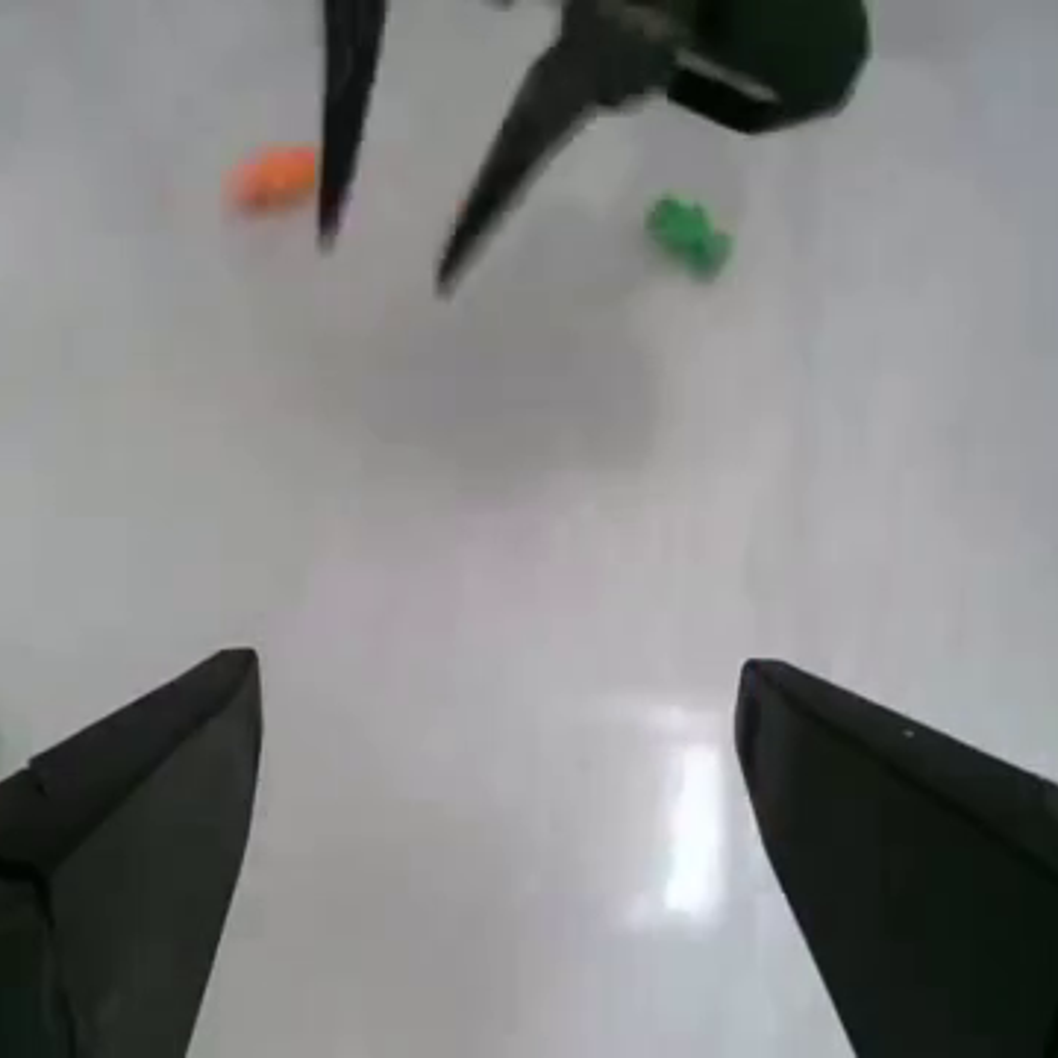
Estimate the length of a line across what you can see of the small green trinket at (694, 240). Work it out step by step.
True size ≈ 3.3 cm
Endpoints: (657, 203), (721, 267)
Apparent size = √((721 − 657)² + (267 − 203)²) = 91 px
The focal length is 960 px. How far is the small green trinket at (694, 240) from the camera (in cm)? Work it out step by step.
Distance from the camera = focal length × true size / apparent size = 960 × 3.3 / 91 = 34.8 cm
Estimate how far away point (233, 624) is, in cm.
32.0
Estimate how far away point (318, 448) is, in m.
0.34
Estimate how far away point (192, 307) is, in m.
0.35
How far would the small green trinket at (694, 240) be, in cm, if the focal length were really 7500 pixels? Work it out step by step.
Distance from the camera = focal length × true size / apparent size = 7500 × 3.3 / 91 = 272.0 cm
